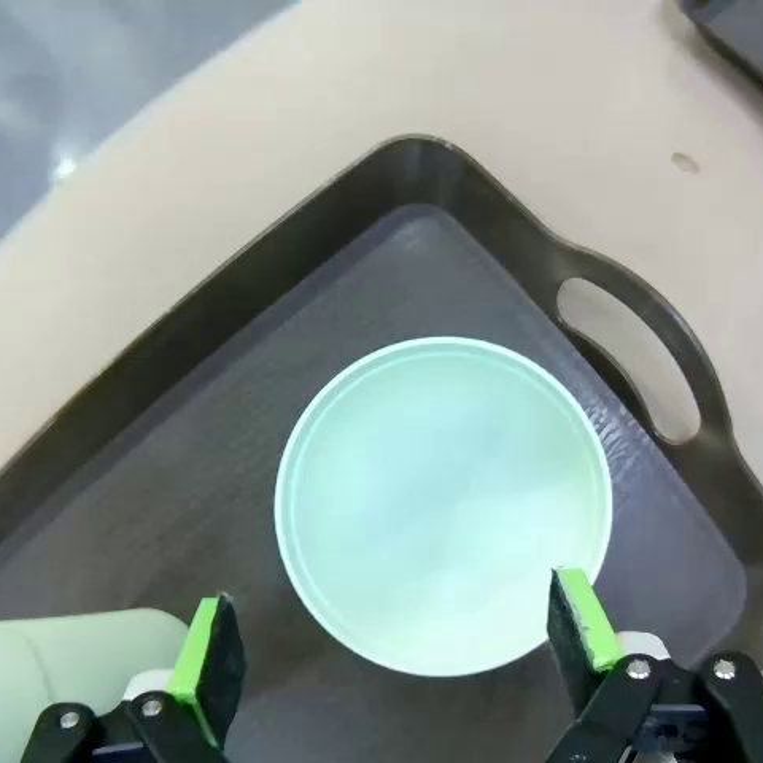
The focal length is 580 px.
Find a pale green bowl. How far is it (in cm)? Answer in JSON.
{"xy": [441, 503], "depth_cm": 22.5}
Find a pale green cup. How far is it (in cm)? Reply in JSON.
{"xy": [19, 682], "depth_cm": 12.6}
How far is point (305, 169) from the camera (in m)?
0.285
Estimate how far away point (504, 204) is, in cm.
23.6
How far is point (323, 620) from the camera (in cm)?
18.5
